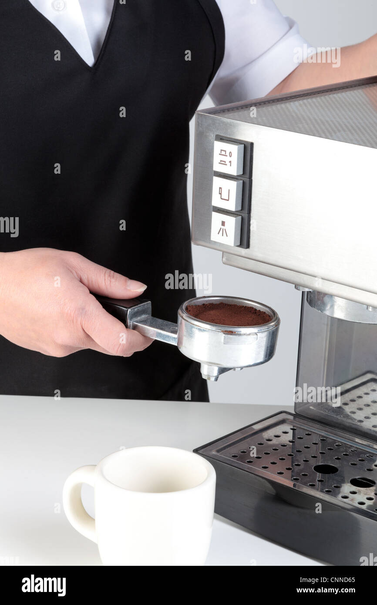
Estimate the real-world distance between the ground coffee at pixel column 228, row 314 and the cup handle at pixel column 77, row 502.
15.8cm
Checking: how far is the white espresso cup at pixel column 146, row 506 from my camera right now?
68.6cm
Looking at this photo, what's the depth of the cup handle at pixel column 77, row 502?
74.9cm
How far does the chrome portafilter rim at pixel column 229, row 328 lie from the point of view of this shot?
71.3cm
